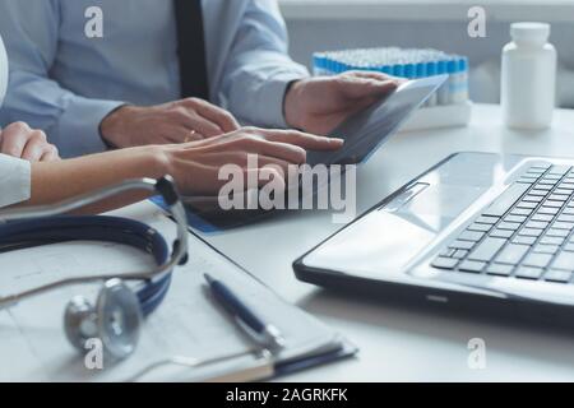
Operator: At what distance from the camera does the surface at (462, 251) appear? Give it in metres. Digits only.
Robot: 1.18
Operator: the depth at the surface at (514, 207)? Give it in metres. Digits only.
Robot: 1.29
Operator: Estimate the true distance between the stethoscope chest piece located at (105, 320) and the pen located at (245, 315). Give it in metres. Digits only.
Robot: 0.12
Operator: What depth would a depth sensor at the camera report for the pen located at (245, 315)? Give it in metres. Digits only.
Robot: 1.10
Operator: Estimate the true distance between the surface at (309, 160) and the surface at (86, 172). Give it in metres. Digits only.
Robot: 0.24
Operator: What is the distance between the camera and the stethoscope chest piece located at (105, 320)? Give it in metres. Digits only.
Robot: 1.05
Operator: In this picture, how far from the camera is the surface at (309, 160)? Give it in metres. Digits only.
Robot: 1.45
